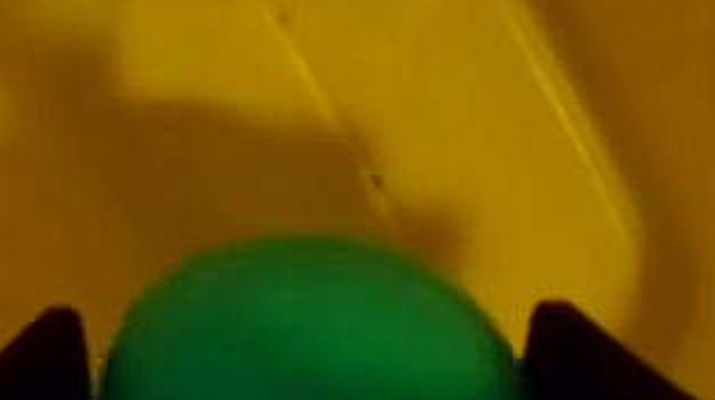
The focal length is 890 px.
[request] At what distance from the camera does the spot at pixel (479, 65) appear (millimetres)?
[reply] 216 millimetres
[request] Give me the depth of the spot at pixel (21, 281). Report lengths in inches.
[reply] 8.6 inches
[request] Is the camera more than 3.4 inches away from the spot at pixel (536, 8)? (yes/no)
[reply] Yes
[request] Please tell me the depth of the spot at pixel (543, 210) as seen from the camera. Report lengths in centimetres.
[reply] 22.4 centimetres
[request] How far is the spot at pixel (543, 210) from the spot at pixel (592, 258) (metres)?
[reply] 0.018 metres
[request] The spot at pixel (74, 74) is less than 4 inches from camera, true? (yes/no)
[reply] No
